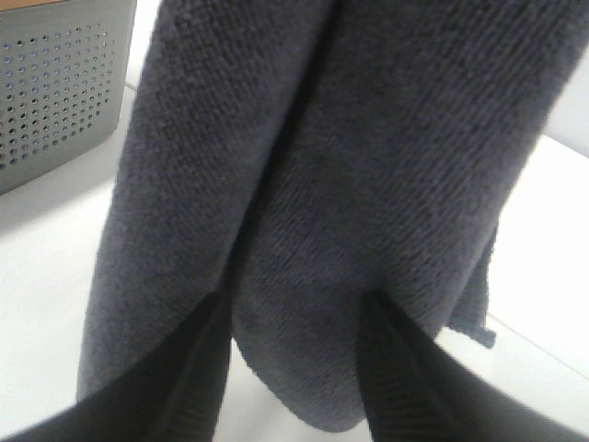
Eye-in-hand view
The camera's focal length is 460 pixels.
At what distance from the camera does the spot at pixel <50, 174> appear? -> 0.409 metres
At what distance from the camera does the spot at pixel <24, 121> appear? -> 0.357 metres
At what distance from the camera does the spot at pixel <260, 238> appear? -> 0.115 metres
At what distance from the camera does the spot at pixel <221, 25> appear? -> 0.083 metres
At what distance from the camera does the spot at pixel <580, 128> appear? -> 0.735 metres
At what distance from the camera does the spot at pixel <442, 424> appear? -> 0.064 metres
